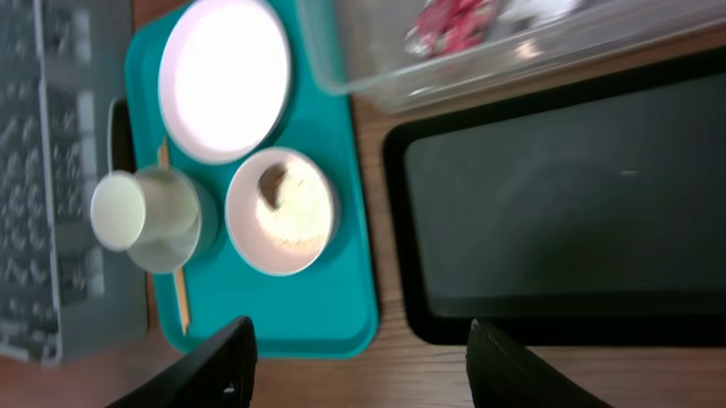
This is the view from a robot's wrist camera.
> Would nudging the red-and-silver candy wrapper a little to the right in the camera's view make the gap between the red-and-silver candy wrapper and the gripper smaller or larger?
larger
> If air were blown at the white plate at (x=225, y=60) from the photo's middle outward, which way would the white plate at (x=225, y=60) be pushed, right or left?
left
